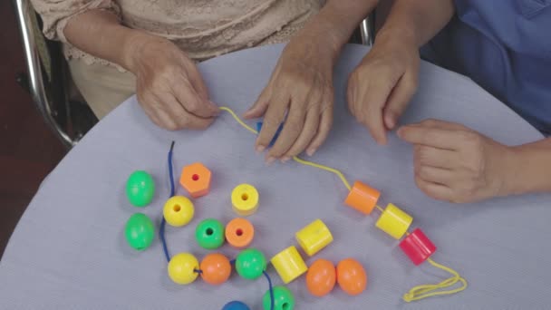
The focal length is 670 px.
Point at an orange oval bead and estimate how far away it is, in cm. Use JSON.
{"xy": [321, 277], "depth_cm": 69.4}
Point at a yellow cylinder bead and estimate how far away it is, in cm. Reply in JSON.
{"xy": [314, 237], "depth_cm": 71.8}
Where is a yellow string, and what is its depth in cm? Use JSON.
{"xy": [412, 292], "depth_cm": 70.4}
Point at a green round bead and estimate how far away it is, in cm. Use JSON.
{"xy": [140, 231], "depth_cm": 72.2}
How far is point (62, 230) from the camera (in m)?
0.744
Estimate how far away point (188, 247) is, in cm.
74.3
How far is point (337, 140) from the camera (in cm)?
80.2
